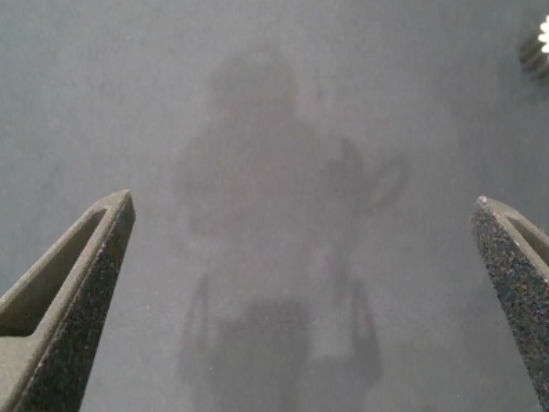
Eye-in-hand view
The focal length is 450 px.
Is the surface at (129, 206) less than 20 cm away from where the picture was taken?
yes
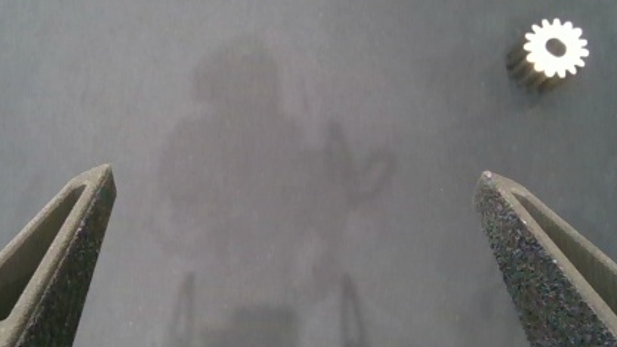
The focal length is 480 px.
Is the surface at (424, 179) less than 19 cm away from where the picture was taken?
no
